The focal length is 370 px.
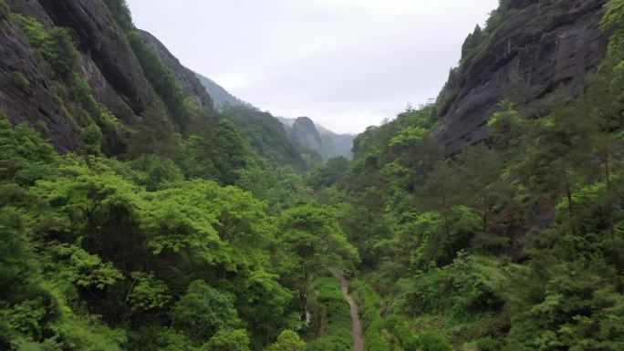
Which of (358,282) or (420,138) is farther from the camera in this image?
(420,138)

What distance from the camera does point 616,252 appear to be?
12727 millimetres

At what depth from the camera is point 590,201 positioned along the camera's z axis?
15.3 metres

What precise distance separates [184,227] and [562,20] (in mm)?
45499

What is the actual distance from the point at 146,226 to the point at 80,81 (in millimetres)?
23734

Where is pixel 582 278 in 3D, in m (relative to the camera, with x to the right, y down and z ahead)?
(8.87, 3.38, 12.16)

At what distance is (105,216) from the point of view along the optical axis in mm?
14953

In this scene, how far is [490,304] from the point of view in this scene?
62.5ft

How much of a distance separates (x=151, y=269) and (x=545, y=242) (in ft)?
56.8

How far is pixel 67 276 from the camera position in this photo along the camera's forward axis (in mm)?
12586

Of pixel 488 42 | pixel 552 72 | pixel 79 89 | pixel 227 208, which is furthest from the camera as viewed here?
pixel 488 42

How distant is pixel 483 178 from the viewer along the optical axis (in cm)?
2456

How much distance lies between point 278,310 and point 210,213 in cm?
617

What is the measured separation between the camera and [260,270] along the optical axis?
1886cm

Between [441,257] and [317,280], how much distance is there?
13.3 m

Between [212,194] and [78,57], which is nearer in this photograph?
[212,194]

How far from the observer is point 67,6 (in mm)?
36688

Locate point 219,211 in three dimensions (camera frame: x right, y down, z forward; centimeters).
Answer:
(-464, 178, 1858)

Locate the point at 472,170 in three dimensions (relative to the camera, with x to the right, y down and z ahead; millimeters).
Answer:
(10890, -310, 25203)

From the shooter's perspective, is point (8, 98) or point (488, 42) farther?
point (488, 42)

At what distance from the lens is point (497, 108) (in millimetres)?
44094

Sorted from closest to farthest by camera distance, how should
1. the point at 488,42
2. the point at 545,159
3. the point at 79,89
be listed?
the point at 545,159
the point at 79,89
the point at 488,42

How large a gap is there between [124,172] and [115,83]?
2242 centimetres
